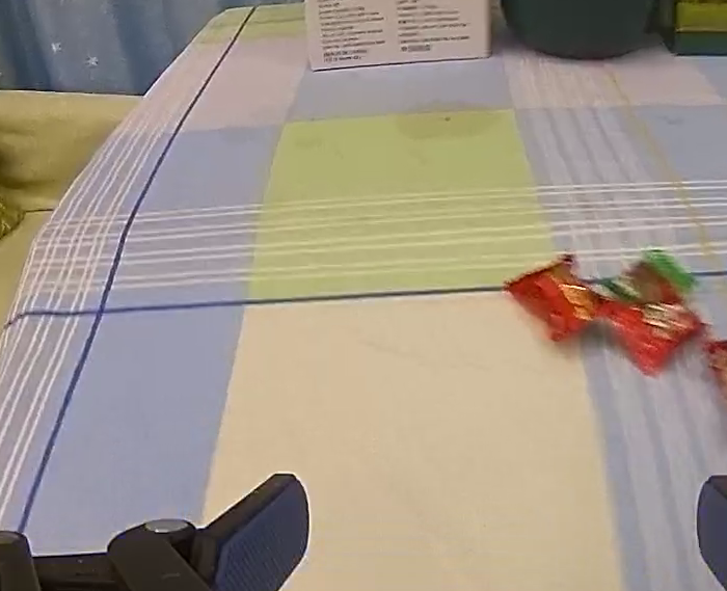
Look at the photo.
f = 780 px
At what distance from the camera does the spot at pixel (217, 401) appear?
Approximately 31.5 centimetres.
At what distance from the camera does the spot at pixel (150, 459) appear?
Approximately 29.6 centimetres.
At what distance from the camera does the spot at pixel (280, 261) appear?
Approximately 38.0 centimetres.
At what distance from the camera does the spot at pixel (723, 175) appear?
Approximately 39.8 centimetres.
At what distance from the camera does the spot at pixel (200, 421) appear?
Approximately 30.7 centimetres.
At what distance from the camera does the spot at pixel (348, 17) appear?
Approximately 53.3 centimetres.
